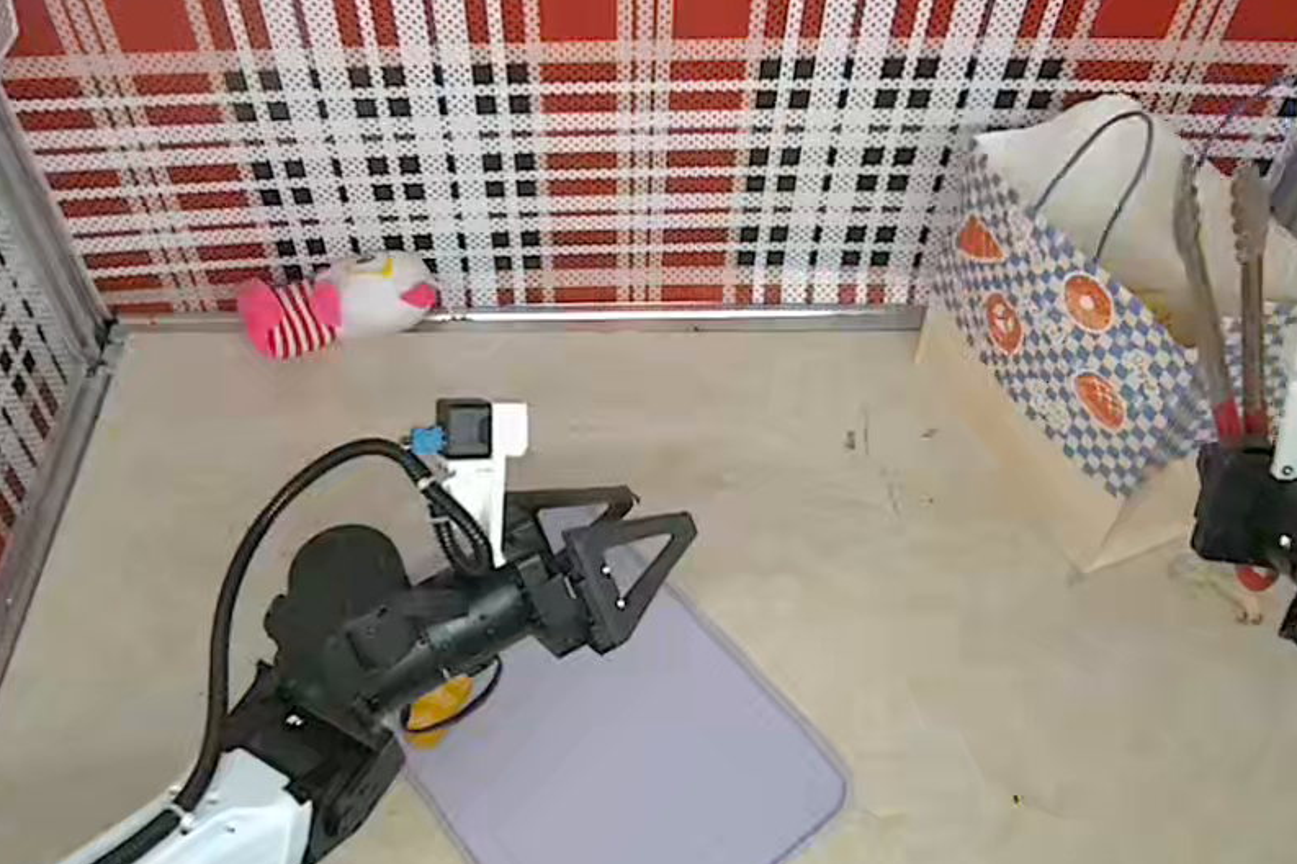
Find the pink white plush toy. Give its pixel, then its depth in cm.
(386, 293), 116.0 cm
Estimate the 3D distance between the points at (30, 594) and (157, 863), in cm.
60.6
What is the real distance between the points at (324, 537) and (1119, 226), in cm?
60.2
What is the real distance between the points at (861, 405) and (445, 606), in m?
0.627
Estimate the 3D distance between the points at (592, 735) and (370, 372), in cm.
46.6
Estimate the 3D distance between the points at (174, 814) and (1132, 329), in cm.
71.8
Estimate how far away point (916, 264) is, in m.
1.261
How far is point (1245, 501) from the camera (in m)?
0.672
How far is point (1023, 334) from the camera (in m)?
0.990
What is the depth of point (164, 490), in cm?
110.3
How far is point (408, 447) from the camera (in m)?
0.656
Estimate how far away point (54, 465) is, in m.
1.183
